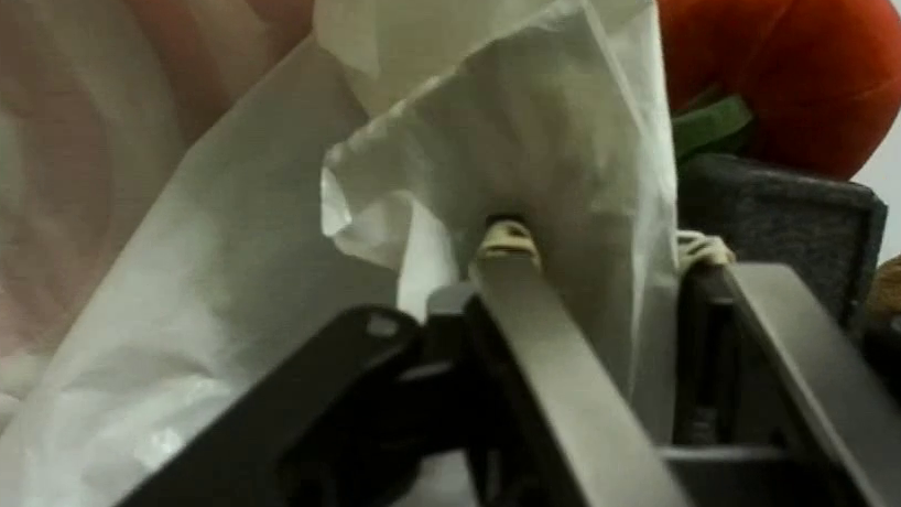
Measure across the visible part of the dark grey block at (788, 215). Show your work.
Real size: about 5.7 cm
Endpoints: (695, 158), (874, 269)
Size in the image = sqrt((874 - 695)^2 + (269 - 158)^2) = 211 px
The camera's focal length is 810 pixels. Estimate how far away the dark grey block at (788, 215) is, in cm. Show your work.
Depth = focal length * real size / size in the image = 810 * 5.7 / 211 = 21.9 cm
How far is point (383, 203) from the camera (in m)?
0.160
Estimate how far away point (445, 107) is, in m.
0.149
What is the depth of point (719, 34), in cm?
24.0
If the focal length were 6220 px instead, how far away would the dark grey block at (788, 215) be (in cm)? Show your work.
Depth = focal length * real size / size in the image = 6220 * 5.7 / 211 = 168.0 cm
